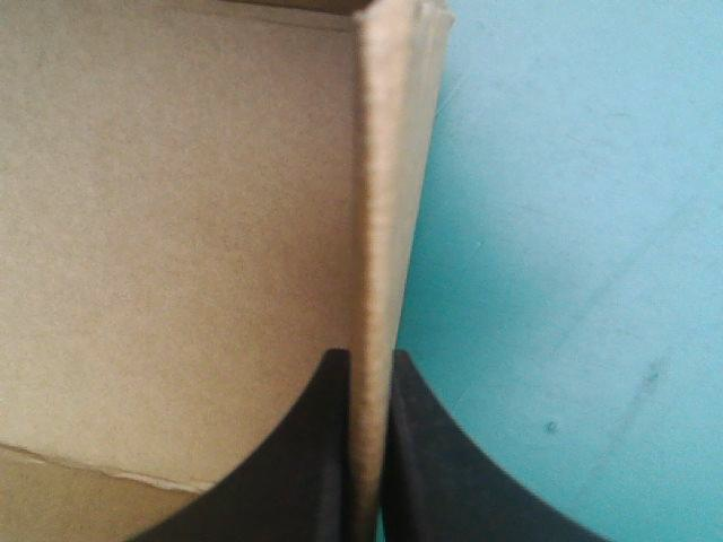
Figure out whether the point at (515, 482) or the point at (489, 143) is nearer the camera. the point at (515, 482)
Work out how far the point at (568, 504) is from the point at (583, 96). approximately 0.140 m
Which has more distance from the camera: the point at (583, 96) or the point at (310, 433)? the point at (583, 96)
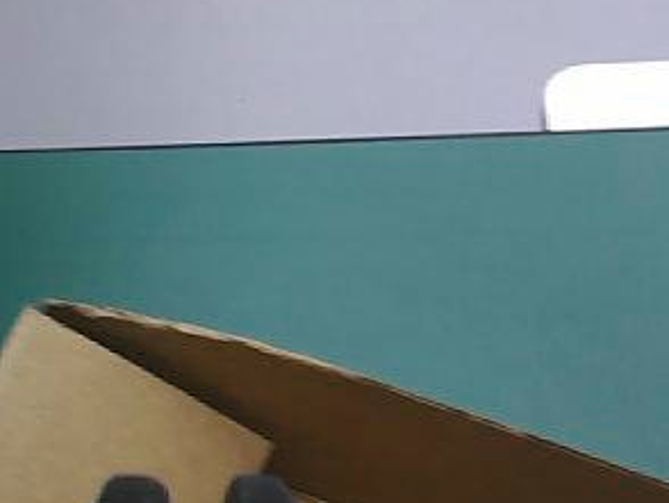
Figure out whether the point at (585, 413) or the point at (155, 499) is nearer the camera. the point at (155, 499)
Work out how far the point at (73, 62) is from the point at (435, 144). approximately 0.203 m
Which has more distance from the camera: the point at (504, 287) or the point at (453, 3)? the point at (453, 3)
